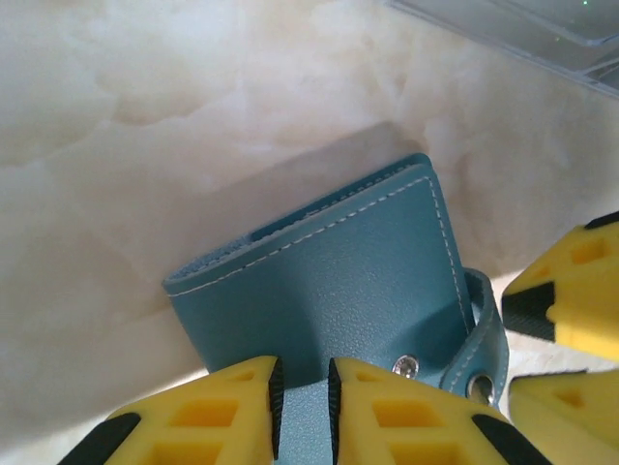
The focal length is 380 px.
I want to know how far the card holder located at (338, 281) is from the camera. I need it in centimeters. 9.3 centimetres.
Of the surface at (457, 112) and the surface at (296, 329), which one is farther from the camera? The surface at (457, 112).
How much larger is the depth of the surface at (449, 180) than that of the surface at (44, 140)? I need it in centimeters. 4.6 centimetres.
Report the depth value at the surface at (85, 247). I need it in centimeters. 8.4 centimetres.
What distance separates the surface at (42, 83) from the camera? I need it in centimeters. 7.6 centimetres.
Looking at this photo, what's the depth of the surface at (532, 103)? I need it in centimeters. 13.3 centimetres.
From the card holder located at (338, 281), how far is the surface at (449, 180)? I need it in centimeters. 5.7 centimetres.
